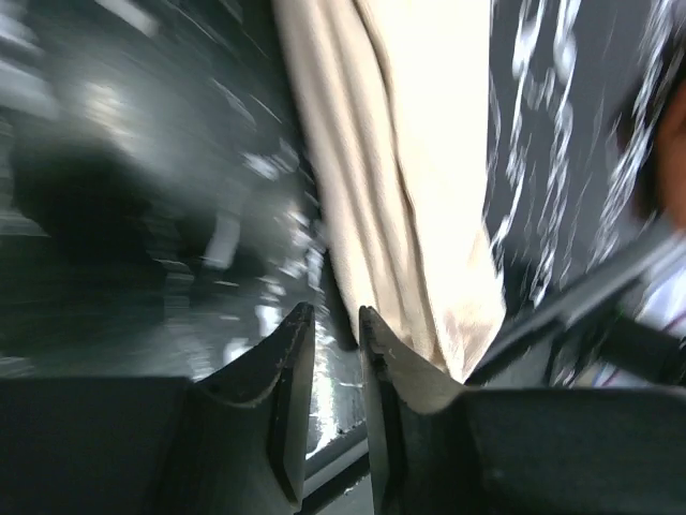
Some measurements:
> Looking at this photo, is point (x=165, y=218) farther from the camera than point (x=45, y=201)? Answer yes or no.
yes
> Which is at a greater distance from the camera, point (x=565, y=92) or point (x=232, y=199)?
point (x=565, y=92)
> distance point (x=565, y=92) and point (x=45, y=201)
(Unit: cm) Round it.
28 centimetres
> From this vantage point, how far off is point (x=218, y=261), in cm? Round it.
15 centimetres
> Quick one: depth of point (x=319, y=46), in cm? Round it.
14 centimetres
> More than 10 centimetres between the camera and point (x=523, y=153)? Answer yes or no.
yes
